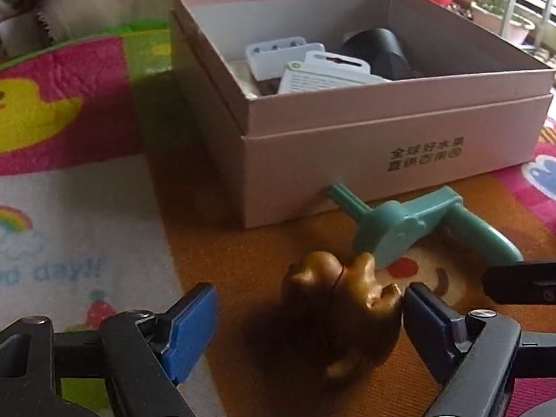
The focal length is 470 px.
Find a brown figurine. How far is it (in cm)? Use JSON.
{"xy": [353, 314], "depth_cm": 14.4}
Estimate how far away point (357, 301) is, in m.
0.14
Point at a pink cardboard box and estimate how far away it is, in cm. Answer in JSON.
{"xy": [476, 112], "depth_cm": 23.7}
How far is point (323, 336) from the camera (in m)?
0.16
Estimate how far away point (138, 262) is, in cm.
19.7
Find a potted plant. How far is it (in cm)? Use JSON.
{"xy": [490, 7], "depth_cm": 211.9}
